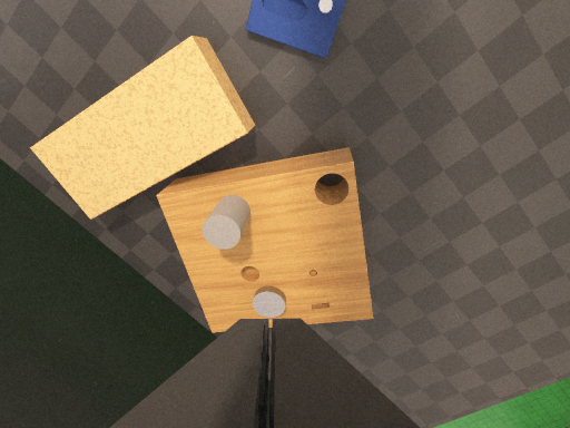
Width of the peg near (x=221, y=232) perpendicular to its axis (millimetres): 29 mm
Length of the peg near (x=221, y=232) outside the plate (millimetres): 38 mm
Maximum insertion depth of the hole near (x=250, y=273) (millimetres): 10 mm
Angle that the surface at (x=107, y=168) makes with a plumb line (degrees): 90°
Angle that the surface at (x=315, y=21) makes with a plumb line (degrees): 90°
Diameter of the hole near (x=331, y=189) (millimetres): 27 mm
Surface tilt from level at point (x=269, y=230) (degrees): 0°
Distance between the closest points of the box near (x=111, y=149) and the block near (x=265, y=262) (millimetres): 8 mm
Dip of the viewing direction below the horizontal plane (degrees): 64°
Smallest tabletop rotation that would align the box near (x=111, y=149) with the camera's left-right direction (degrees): 29°
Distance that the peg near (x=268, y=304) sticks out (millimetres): 8 mm
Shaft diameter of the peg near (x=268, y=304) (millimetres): 32 mm
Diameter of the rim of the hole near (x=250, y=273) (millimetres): 18 mm
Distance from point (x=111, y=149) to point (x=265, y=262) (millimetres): 163 mm
